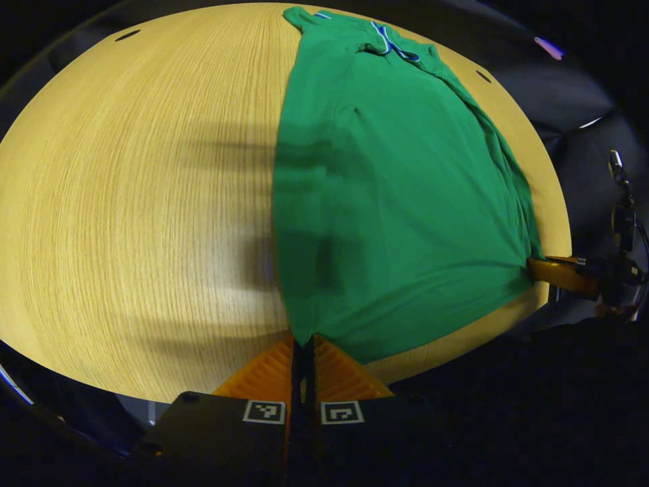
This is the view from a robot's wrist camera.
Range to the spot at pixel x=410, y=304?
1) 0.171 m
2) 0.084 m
1
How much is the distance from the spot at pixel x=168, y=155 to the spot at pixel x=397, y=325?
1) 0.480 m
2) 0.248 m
2
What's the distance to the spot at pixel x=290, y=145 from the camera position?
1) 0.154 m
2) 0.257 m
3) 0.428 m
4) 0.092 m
1
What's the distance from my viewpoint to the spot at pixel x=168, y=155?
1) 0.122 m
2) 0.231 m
1
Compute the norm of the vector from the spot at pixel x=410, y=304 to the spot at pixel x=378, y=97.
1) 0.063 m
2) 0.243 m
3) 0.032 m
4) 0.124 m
2
